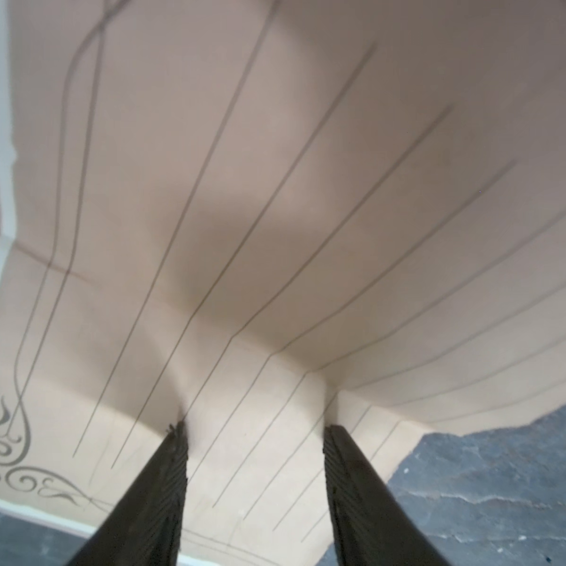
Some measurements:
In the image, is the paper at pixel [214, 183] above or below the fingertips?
above

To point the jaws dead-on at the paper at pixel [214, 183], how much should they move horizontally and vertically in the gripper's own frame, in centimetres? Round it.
left by 1 / up by 7

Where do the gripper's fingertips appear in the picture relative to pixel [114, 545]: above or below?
above

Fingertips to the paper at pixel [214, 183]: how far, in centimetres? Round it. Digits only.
7

